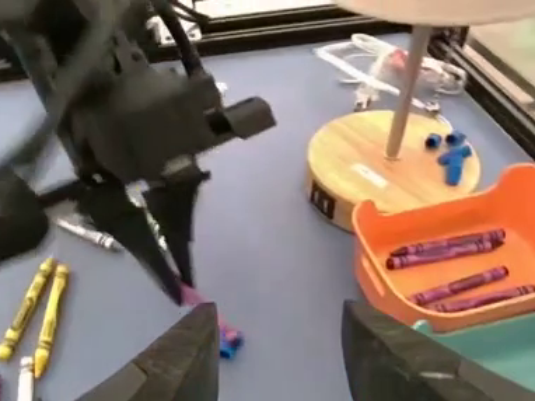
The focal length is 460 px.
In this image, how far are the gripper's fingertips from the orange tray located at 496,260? 29.3 cm.
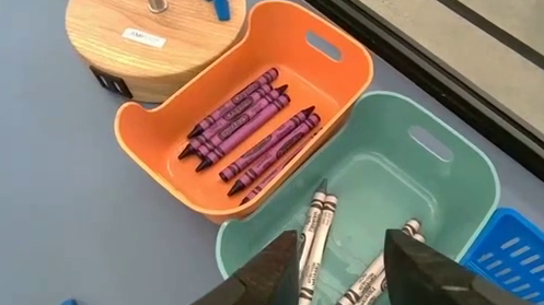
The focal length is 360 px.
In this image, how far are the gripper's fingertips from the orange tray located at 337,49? 18.7 cm.
